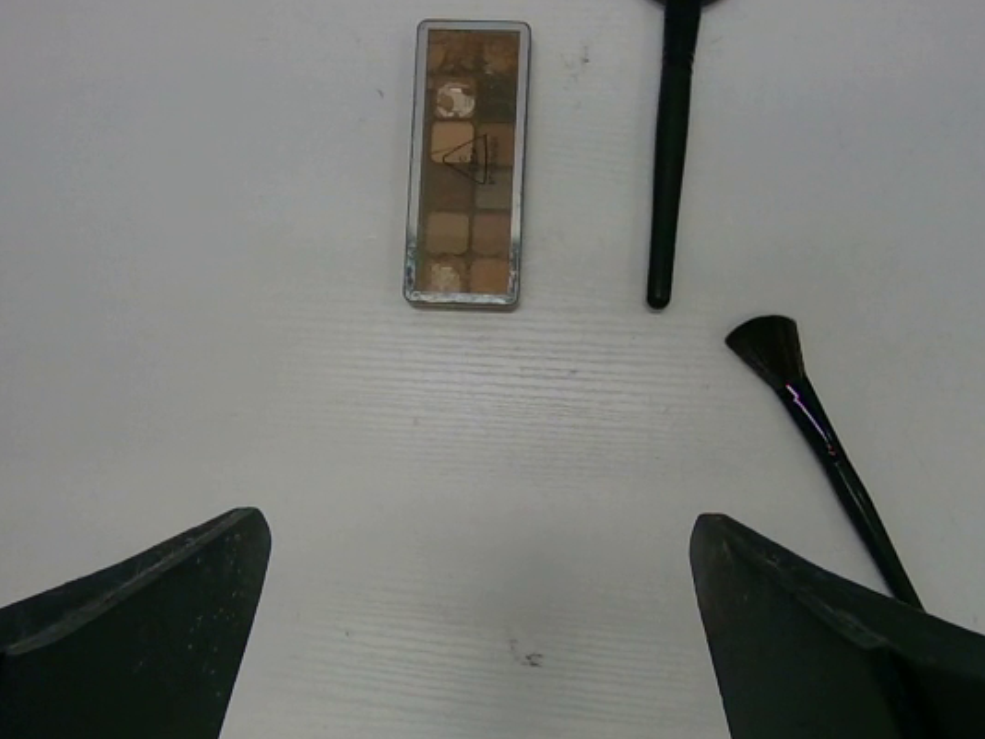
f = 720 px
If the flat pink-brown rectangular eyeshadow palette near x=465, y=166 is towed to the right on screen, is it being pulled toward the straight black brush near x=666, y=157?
Yes.
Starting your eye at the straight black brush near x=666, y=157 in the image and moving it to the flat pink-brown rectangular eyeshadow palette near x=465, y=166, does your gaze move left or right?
Left.
